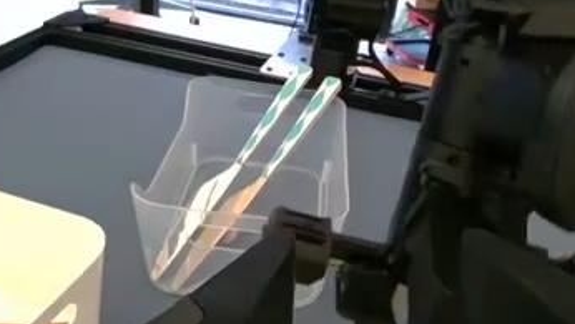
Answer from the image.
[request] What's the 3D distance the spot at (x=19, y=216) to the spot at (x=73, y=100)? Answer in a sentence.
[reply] I'd say 29.5cm.
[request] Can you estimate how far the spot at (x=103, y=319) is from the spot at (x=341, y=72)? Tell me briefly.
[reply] Around 40.1cm.
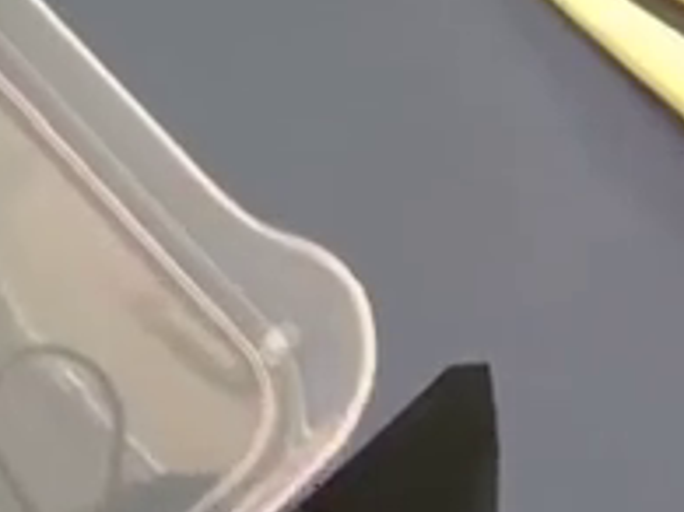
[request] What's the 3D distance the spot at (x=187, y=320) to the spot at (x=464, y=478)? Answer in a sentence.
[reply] I'd say 18.9cm.
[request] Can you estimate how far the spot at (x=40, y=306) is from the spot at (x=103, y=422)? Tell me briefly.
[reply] Around 3.0cm.
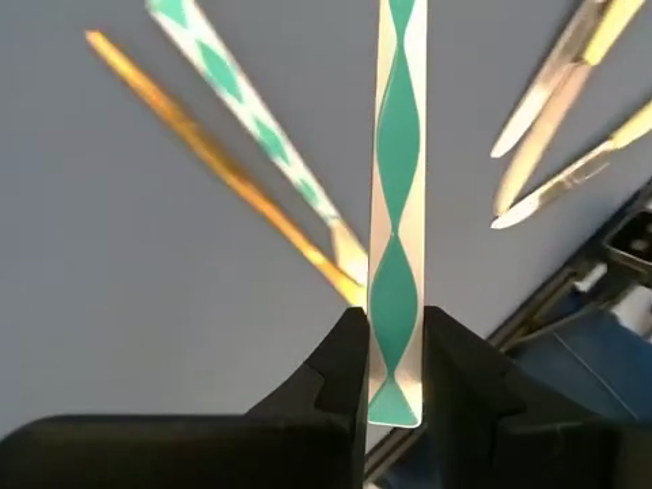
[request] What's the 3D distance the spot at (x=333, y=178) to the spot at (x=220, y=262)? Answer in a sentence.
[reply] I'd say 7.1cm.
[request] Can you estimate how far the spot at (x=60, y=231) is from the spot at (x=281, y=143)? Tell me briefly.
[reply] Around 10.2cm.
